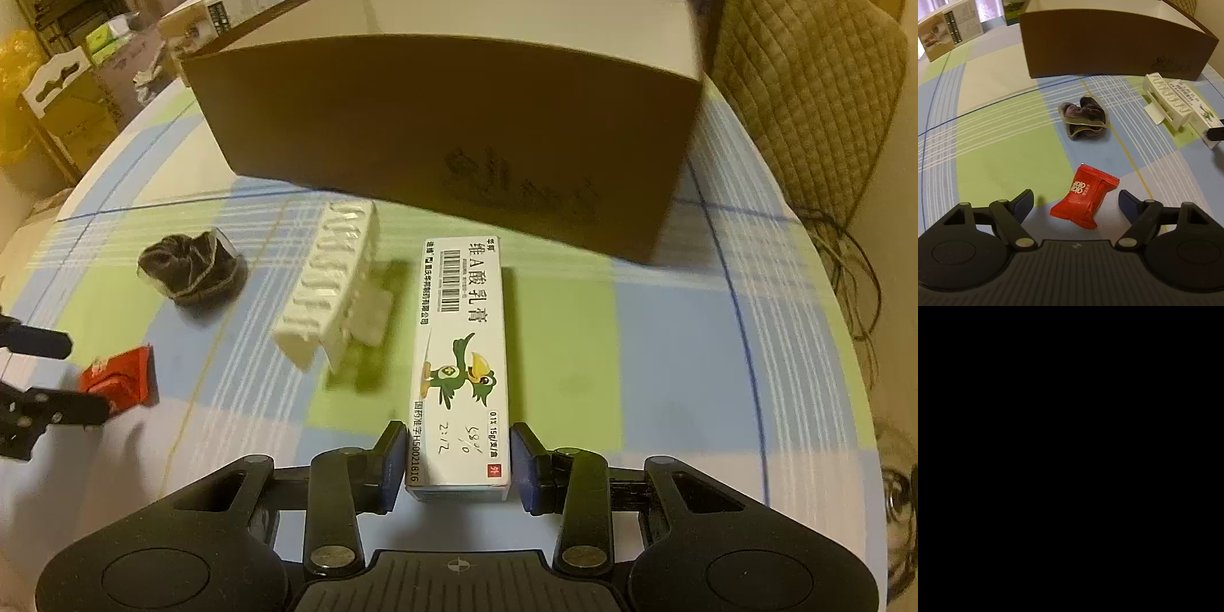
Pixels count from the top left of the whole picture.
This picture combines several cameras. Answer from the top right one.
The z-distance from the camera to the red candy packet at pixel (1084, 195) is 16.6 cm.
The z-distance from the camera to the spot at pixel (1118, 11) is 17.0 cm.
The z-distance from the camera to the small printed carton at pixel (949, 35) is 31.0 cm.
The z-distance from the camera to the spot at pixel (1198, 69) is 25.3 cm.
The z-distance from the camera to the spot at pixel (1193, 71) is 26.0 cm.
